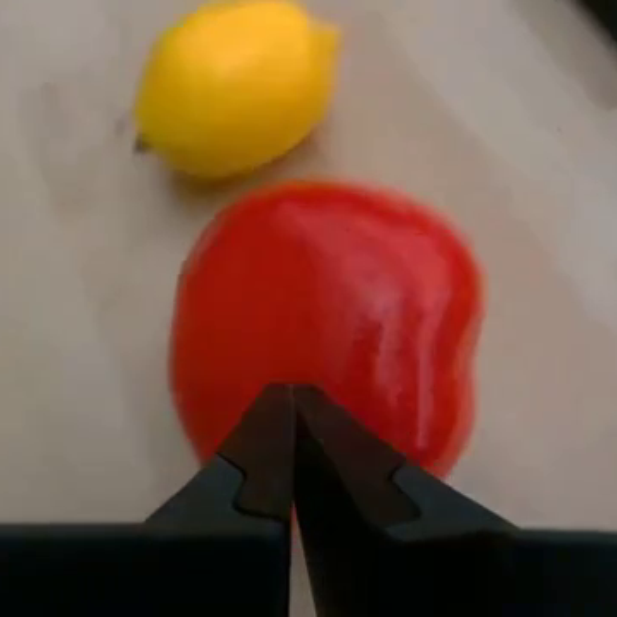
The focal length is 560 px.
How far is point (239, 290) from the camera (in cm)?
13.0
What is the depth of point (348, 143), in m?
0.179
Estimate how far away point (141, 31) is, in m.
0.198
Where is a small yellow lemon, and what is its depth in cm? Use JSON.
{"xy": [233, 84], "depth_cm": 15.3}
